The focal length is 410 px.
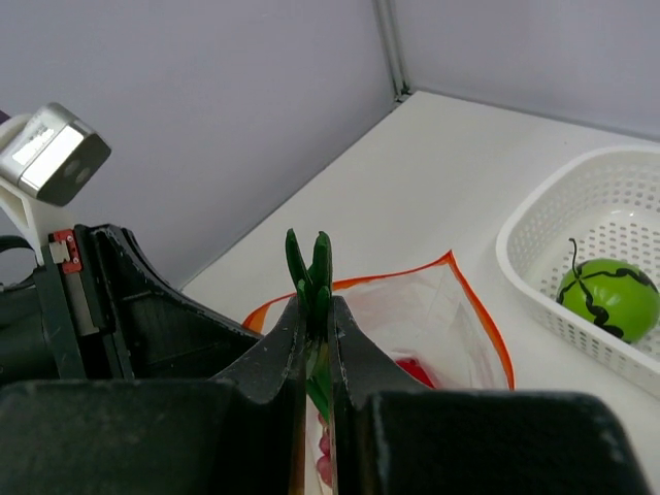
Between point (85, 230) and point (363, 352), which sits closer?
point (363, 352)

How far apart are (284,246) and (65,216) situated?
45.4 centimetres

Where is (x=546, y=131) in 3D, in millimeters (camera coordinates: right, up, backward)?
(341, 188, -632)

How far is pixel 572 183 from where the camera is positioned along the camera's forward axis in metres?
0.464

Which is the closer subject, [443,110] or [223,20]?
[223,20]

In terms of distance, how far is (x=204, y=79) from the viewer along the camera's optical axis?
622 millimetres

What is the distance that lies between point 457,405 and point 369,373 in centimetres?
4.9

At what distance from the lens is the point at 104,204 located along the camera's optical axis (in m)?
0.606

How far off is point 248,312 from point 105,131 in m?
0.327

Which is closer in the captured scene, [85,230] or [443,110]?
[85,230]

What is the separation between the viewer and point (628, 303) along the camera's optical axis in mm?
346

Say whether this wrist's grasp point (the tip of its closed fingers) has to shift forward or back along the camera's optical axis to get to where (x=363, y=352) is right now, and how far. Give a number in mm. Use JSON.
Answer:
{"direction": "back", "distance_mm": 55}

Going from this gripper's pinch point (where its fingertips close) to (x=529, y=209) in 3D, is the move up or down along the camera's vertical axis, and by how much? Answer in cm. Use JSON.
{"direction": "up", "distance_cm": 6.5}

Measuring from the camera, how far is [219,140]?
67.9 cm

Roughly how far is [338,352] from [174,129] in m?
0.622

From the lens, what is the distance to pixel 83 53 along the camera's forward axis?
512 mm

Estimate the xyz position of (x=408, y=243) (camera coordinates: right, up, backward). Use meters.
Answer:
(0.111, 0.010, -0.570)

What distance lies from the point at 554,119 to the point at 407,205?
0.982ft

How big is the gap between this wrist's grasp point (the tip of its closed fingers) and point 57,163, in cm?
13.9

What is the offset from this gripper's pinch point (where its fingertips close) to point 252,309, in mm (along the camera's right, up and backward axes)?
(-108, -65, -435)

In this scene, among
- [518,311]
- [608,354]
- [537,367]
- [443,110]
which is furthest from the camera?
[443,110]

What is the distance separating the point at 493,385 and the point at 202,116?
1.844 feet

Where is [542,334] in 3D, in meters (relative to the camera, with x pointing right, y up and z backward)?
(0.229, -0.090, -0.430)

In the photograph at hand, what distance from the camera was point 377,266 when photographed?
56.1cm

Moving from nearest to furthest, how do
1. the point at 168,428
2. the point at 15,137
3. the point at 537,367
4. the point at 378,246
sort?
the point at 168,428
the point at 15,137
the point at 537,367
the point at 378,246

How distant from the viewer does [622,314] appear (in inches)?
13.65

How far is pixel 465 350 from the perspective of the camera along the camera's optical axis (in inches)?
17.30
